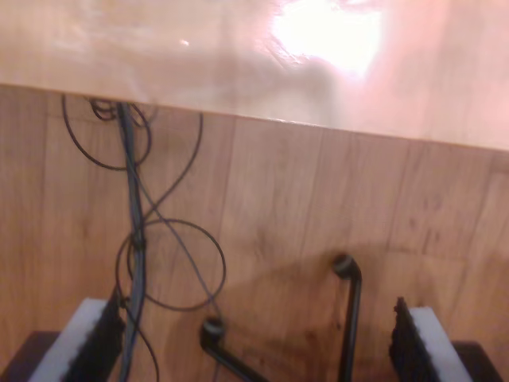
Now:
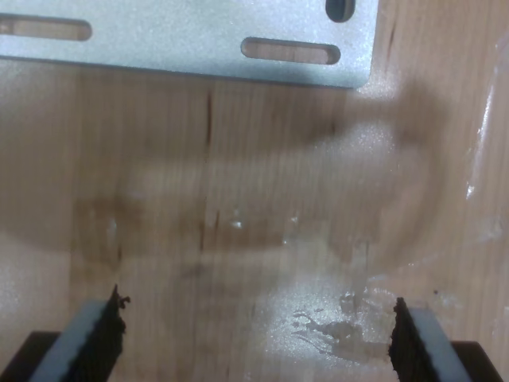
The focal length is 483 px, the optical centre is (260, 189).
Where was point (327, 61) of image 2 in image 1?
out of view
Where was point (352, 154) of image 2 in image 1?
out of view
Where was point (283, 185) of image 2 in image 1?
out of view
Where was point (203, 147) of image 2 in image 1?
out of view
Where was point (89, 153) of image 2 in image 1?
out of view
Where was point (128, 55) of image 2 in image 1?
out of view
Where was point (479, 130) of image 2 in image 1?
out of view
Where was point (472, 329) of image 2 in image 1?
[169, 60]
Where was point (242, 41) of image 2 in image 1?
out of view
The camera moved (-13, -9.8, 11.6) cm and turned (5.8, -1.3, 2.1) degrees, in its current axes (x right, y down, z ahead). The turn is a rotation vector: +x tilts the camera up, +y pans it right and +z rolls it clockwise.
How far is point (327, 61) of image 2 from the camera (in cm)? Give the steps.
Same point in image 1: out of view, so can't triangulate
Depth ≈ 15.9 cm
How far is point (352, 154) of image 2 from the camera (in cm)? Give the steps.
Same point in image 1: out of view, so can't triangulate
Depth ≈ 16.8 cm
